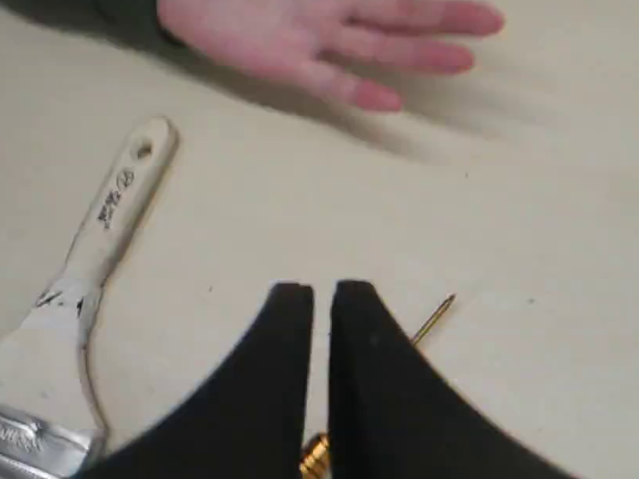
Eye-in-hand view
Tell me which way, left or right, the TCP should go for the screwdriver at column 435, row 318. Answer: right
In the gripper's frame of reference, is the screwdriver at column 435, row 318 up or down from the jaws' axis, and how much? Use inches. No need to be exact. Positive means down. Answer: 4
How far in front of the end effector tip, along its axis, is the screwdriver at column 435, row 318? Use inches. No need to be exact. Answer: 7
